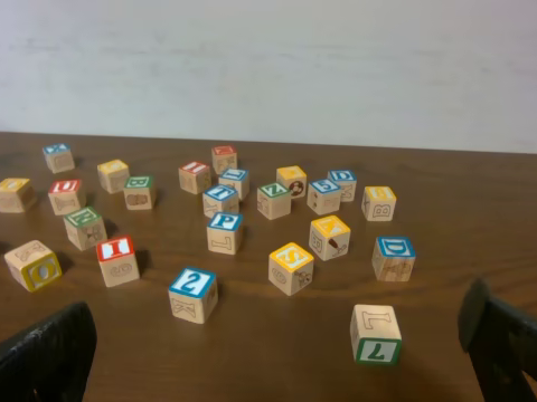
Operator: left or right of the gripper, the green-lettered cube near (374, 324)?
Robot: right
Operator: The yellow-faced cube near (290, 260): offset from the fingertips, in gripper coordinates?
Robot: 1.4 cm to the right / 10.6 cm down / 19.0 cm forward
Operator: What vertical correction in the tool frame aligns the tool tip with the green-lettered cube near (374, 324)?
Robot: 11.5 cm down
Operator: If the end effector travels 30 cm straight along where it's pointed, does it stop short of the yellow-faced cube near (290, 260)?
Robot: no
